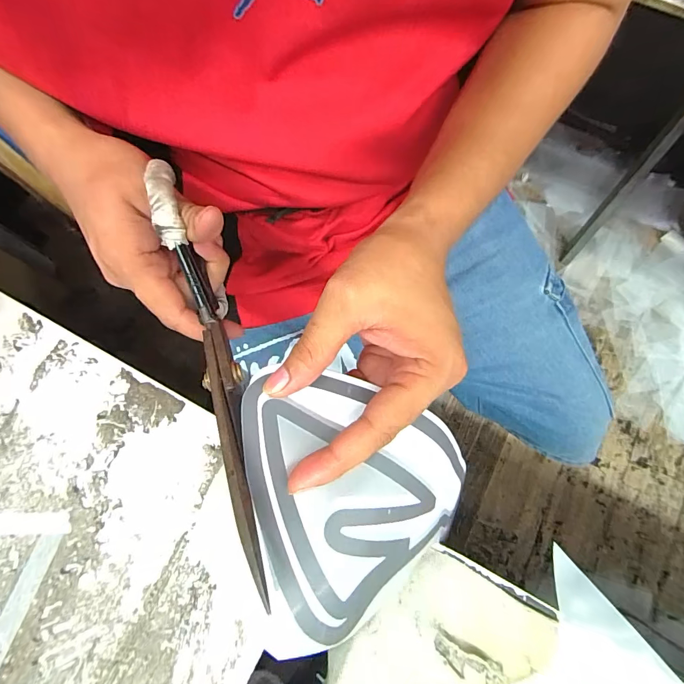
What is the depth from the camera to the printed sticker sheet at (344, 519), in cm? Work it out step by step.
Opposite edges: (328, 371), (328, 650)
Actual span across the view ≈ 13.6 cm
Apparent span = 650 - 371 = 279 px
Focal length ≈ 390 px
Distance = focal length × actual span / apparent span = 390 × 13.6 / 279 = 19.0 cm
